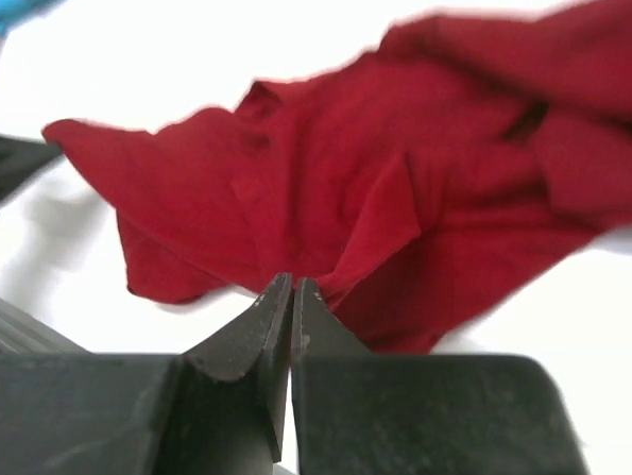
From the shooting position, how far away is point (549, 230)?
0.230 meters

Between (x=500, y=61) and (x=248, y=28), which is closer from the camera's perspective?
(x=500, y=61)

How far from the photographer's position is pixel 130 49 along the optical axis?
492mm

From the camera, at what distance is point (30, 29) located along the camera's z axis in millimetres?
624

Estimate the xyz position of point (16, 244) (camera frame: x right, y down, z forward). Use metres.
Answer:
(-0.387, 0.010, 0.527)

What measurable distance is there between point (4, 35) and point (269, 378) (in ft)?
2.752

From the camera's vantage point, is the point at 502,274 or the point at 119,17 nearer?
the point at 502,274

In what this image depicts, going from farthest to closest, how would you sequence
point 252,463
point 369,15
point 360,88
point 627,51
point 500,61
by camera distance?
point 369,15
point 360,88
point 500,61
point 627,51
point 252,463

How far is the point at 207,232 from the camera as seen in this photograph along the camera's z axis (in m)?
0.324

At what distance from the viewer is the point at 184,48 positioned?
1.458 feet

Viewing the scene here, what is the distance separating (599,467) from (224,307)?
26.9cm

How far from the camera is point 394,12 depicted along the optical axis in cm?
32.9

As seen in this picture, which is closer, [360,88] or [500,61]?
[500,61]

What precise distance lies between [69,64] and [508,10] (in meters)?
0.540

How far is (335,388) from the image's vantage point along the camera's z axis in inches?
1.32

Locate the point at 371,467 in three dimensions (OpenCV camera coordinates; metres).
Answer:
(0.004, 0.017, 0.030)

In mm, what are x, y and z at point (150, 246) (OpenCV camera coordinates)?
(-141, 7, 352)

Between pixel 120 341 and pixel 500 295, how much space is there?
0.344m

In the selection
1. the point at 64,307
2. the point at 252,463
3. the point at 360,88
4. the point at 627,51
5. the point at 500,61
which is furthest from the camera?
the point at 64,307

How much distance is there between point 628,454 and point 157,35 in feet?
1.795

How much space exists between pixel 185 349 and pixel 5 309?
0.305 m

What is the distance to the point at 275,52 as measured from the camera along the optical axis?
38.1cm

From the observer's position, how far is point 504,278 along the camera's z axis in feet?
0.786
